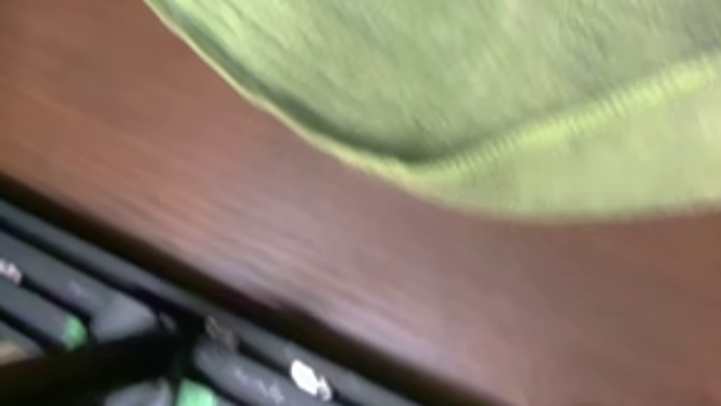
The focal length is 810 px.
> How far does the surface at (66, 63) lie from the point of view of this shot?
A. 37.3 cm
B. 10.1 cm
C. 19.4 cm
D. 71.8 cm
A
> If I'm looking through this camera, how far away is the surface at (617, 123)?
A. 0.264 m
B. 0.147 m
A
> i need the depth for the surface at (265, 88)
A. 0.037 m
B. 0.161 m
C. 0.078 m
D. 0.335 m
D
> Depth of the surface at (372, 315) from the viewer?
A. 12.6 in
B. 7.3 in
A
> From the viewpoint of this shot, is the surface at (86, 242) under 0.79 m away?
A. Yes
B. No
A
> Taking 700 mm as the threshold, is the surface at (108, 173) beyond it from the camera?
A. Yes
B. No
B
